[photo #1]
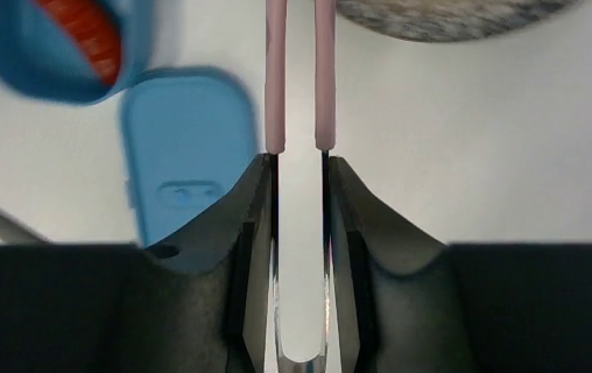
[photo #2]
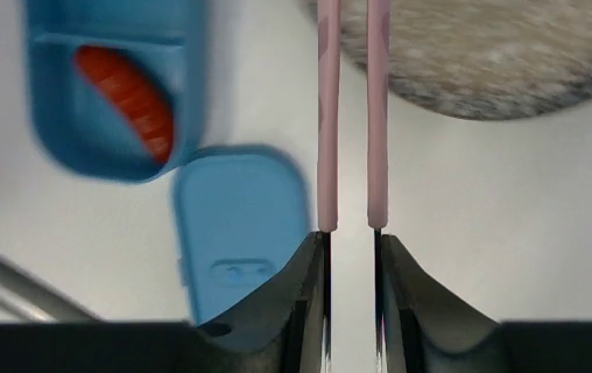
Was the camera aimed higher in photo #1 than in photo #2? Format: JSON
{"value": "no"}
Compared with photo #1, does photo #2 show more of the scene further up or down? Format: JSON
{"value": "up"}
